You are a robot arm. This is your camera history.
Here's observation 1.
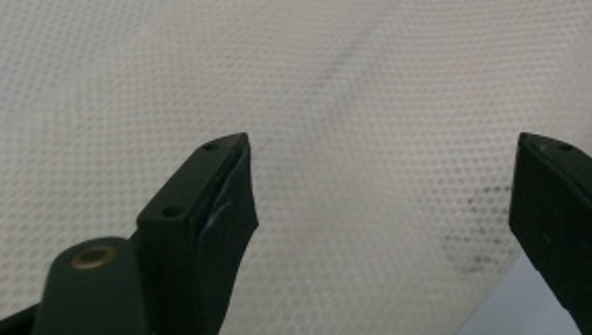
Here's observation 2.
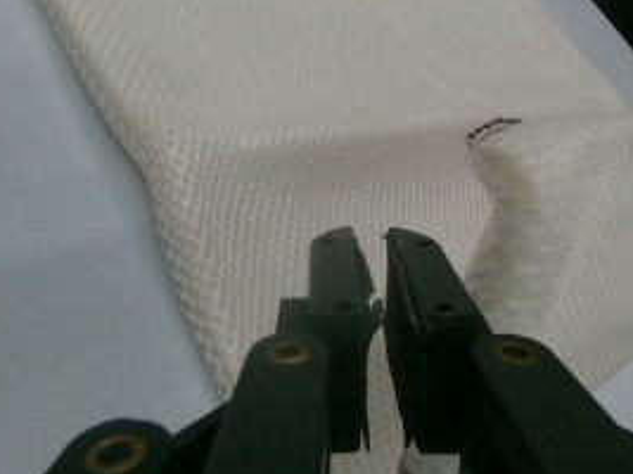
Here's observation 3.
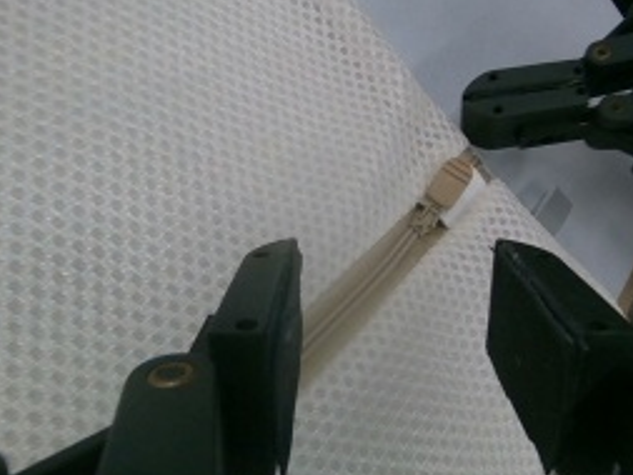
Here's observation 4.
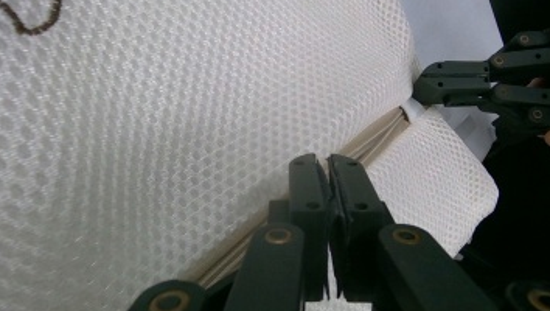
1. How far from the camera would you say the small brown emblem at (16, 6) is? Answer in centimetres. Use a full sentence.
Measured from the camera, the small brown emblem at (16, 6) is 9.3 cm away.
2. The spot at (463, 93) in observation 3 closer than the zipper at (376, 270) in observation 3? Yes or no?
No.
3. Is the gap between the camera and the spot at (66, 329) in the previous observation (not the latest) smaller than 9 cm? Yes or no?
No.
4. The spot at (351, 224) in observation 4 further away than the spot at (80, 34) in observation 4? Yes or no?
No.
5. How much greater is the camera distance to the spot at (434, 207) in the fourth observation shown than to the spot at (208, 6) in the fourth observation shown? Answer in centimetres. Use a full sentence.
The range offset of the spot at (434, 207) in the fourth observation shown beyond the spot at (208, 6) in the fourth observation shown is 4.6 cm.
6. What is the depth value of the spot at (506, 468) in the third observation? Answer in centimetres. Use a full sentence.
The range from the camera to the spot at (506, 468) in the third observation is 17.2 cm.
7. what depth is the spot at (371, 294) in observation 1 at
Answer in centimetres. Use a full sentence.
The spot at (371, 294) in observation 1 sits 15.5 cm from the camera.
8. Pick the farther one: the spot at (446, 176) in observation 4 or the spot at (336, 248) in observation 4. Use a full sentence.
For the spot at (446, 176) in observation 4 versus the spot at (336, 248) in observation 4, the deeper object is the spot at (446, 176) in observation 4.
